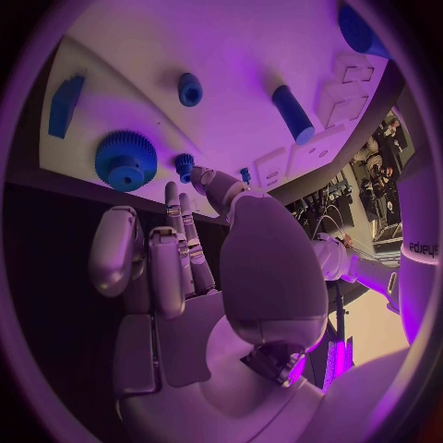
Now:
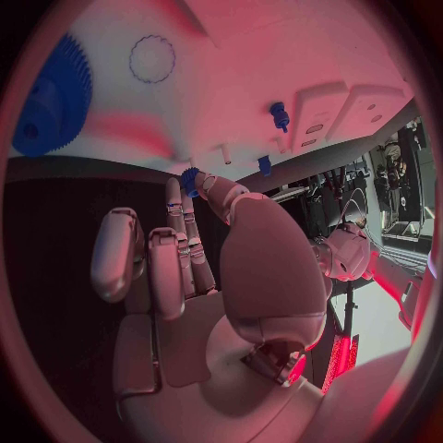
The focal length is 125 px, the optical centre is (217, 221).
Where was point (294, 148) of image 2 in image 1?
[263, 187]
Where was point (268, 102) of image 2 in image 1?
[238, 169]
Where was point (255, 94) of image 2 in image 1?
[230, 168]
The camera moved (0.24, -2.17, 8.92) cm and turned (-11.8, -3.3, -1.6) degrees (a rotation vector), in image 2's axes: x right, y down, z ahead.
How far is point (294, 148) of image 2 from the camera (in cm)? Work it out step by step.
In image 1: (263, 187)
Lens distortion: too large to triangulate
Estimated depth ≈ 15.9 cm
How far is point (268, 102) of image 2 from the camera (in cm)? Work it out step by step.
In image 1: (238, 169)
Lens distortion: too large to triangulate
Estimated depth ≈ 8.3 cm
